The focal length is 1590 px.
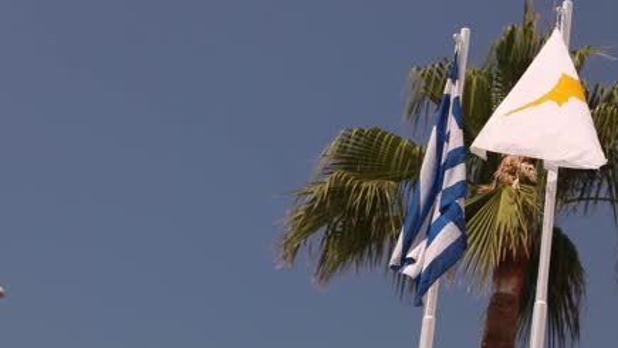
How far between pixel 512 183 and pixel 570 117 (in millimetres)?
1507

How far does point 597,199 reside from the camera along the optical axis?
57.5ft

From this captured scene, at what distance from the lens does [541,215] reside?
54.6 feet

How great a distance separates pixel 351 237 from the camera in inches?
689

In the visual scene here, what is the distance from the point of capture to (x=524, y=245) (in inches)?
648

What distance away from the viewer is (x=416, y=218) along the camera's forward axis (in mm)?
16838

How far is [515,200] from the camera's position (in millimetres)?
16448

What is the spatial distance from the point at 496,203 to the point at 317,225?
207 cm

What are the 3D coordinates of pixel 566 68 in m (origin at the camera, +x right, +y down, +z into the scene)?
(2.63, -1.07, 16.16)

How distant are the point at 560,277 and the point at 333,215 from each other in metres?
2.65

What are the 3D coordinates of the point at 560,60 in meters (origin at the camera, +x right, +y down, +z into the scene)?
(2.58, -1.17, 16.22)

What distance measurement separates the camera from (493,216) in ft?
53.9

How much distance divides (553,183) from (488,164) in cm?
191

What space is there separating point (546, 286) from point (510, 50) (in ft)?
10.3

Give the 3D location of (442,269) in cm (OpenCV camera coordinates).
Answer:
(138, 98, 1637)

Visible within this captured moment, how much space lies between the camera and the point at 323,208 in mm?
17397

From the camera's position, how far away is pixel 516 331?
667 inches

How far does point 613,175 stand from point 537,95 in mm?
1791
